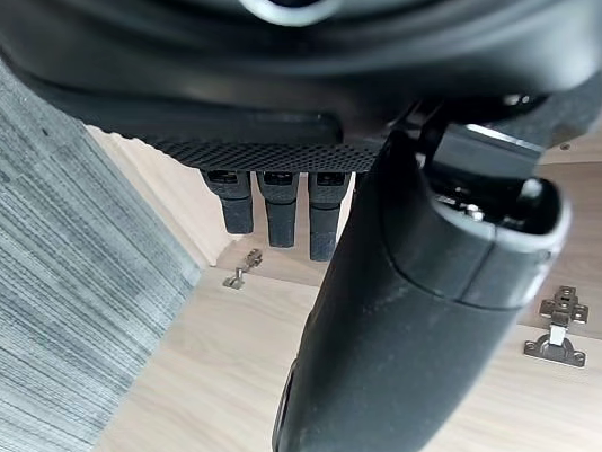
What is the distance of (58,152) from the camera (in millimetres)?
591

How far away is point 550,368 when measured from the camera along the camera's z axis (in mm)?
358

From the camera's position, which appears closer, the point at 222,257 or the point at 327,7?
the point at 327,7

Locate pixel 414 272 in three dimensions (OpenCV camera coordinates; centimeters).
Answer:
(1.8, 0.7, 5.4)

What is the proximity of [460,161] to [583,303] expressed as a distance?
1.485ft

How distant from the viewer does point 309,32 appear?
44mm

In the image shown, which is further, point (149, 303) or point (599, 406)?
point (149, 303)

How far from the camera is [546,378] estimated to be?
0.354 meters

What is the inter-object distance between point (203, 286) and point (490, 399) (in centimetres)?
54.0

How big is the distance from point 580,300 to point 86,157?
30.16 inches

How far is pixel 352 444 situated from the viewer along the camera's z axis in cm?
7.4

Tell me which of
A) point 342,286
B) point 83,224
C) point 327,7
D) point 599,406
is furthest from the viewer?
point 83,224

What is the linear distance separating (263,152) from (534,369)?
0.416 m

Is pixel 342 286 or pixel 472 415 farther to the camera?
pixel 472 415

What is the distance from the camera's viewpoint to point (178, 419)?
55.0 cm

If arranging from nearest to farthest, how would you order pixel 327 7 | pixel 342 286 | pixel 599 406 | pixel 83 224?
pixel 327 7 → pixel 342 286 → pixel 599 406 → pixel 83 224

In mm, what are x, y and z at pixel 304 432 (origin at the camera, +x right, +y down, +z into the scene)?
(1, 47, 77)

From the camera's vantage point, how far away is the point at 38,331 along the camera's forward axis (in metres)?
0.599

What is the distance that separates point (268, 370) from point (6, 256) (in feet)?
1.467

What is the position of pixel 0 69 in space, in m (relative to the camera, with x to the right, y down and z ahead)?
(-0.441, -0.230, 0.528)

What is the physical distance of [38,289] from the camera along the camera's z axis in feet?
1.943

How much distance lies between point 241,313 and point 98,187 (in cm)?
34.4

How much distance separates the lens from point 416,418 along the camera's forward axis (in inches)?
2.62
